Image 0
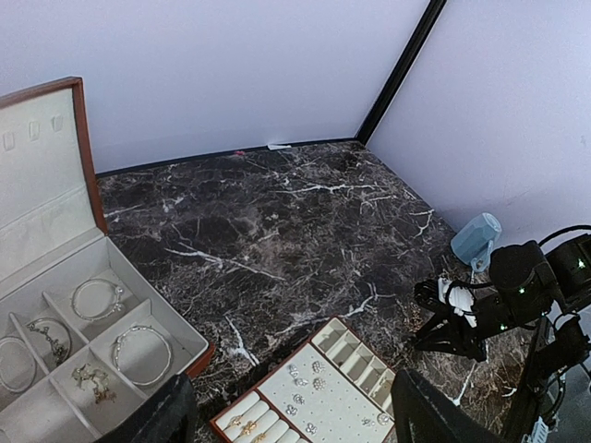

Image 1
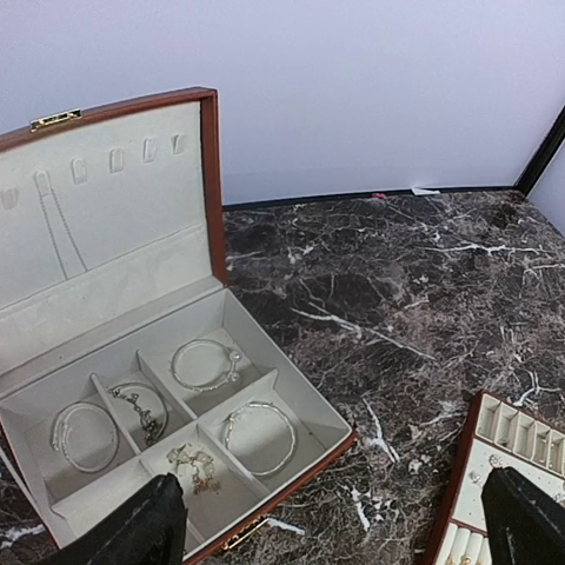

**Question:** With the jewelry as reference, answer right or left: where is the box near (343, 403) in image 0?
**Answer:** Right

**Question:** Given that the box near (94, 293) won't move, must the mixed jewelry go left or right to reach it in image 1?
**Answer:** Left

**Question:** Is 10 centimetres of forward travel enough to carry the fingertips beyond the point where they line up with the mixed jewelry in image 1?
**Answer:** No

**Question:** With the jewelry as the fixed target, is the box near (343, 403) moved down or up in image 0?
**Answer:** Up

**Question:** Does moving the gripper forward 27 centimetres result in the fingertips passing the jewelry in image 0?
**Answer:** Yes

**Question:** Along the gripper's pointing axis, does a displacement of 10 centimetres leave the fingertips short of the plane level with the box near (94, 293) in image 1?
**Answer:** Yes

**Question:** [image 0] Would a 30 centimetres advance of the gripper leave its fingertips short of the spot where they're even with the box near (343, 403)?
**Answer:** No

